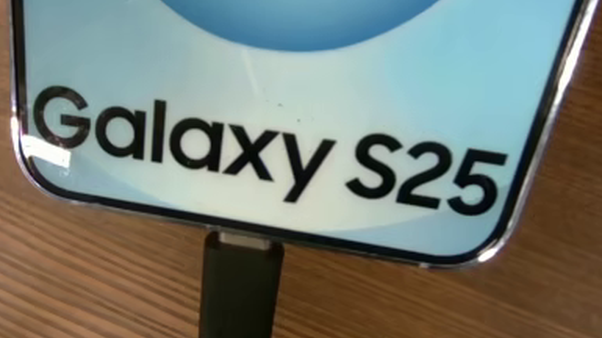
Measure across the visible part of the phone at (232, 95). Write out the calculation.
Physical size ≈ 7.2 cm
Endpoints: (14, 95), (562, 95)
Size in the image = 562 - 14 = 548 px
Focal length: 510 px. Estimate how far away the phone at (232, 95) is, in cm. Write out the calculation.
Depth = focal length × physical size / size in the image = 510 × 7.2 / 548 = 6.7 cm
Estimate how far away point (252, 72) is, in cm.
6.6
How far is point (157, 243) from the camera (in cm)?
26.2
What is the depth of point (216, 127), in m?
0.069
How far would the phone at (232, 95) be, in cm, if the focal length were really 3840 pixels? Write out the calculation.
Depth = focal length × physical size / size in the image = 3840 × 7.2 / 548 = 50.5 cm
